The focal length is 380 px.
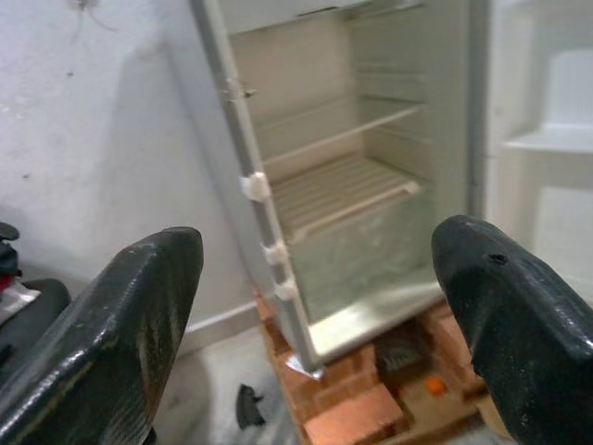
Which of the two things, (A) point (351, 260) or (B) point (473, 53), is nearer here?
(B) point (473, 53)

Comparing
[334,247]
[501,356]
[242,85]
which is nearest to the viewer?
[501,356]

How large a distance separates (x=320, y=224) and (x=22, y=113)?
27.33 inches

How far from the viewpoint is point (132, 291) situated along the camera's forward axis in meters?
0.07

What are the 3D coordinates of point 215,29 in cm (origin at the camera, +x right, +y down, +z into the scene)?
(-10.7, -24.4, 47.1)

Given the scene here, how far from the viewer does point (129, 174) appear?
3.048 ft

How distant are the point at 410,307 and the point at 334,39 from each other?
62.5 centimetres

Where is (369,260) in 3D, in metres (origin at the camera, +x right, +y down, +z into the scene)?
(0.152, 0.081, 0.835)

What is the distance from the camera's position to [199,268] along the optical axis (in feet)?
0.33

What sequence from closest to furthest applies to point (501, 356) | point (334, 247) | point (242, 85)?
point (501, 356), point (242, 85), point (334, 247)

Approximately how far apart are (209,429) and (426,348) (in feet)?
1.89

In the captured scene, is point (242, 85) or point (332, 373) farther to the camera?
point (332, 373)

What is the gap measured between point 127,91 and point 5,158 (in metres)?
0.31

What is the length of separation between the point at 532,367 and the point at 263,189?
0.52m

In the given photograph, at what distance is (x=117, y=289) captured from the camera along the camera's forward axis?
65 millimetres

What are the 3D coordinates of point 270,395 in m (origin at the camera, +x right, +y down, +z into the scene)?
(-0.080, 0.450, 0.986)

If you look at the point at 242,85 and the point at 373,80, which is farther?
the point at 373,80

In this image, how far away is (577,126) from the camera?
540mm

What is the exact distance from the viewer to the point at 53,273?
96.4 centimetres

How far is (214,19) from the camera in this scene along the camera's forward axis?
47.0 centimetres

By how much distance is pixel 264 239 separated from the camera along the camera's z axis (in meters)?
0.60

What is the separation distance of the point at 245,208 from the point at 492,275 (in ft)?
1.86

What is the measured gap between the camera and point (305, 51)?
84.9 centimetres
